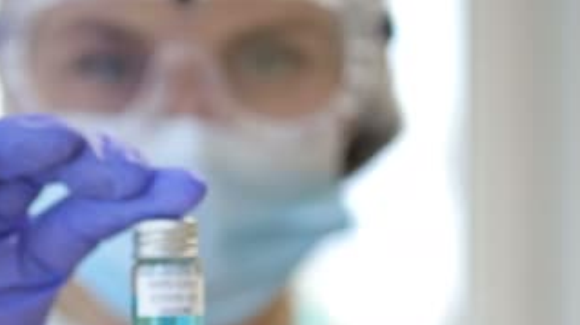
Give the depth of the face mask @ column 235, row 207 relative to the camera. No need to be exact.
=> Roughly 84 cm.
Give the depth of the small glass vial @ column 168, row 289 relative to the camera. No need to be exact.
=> Roughly 61 cm.
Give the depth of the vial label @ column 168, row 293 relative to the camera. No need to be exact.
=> Roughly 61 cm.
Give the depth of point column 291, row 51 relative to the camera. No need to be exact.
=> Roughly 86 cm.
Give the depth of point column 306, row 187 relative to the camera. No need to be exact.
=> Roughly 86 cm.
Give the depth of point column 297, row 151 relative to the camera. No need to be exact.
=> Roughly 85 cm.
